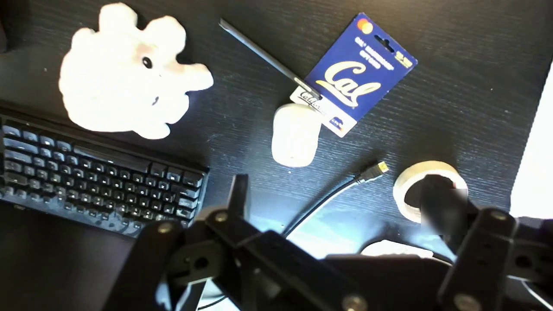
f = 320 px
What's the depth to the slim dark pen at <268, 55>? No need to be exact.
The slim dark pen at <268, 55> sits about 0.39 m away.
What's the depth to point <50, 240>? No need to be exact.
Point <50, 240> sits about 0.49 m away.
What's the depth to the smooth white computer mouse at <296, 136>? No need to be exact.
The smooth white computer mouse at <296, 136> sits about 0.41 m away.
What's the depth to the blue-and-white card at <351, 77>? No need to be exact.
The blue-and-white card at <351, 77> sits about 0.40 m away.
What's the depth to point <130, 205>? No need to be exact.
Point <130, 205> sits about 0.48 m away.
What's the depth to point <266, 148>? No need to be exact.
Point <266, 148> sits about 0.46 m away.
